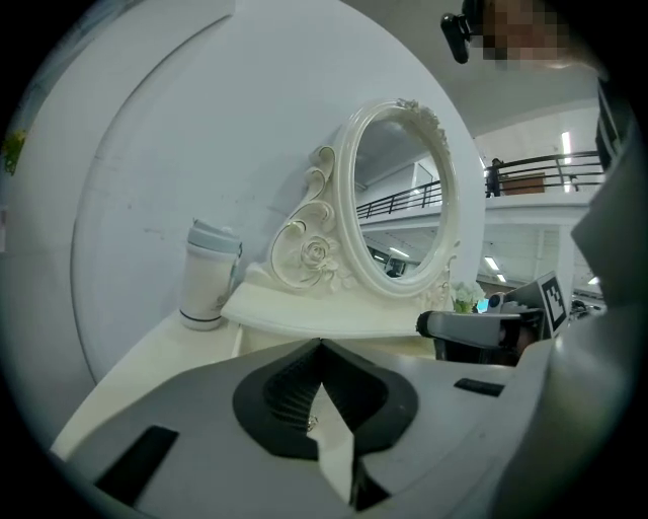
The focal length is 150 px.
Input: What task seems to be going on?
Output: A gripper seems to be working at a white dressing table, but the exact task isn't clear.
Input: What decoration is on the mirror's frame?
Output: Carved scrolls and flowers
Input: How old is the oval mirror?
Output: The photo doesn't show how old the mirror is, so I can't tell.
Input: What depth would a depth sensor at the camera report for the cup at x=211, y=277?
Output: 21.2 cm
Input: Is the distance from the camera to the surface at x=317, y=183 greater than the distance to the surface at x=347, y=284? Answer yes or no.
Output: no
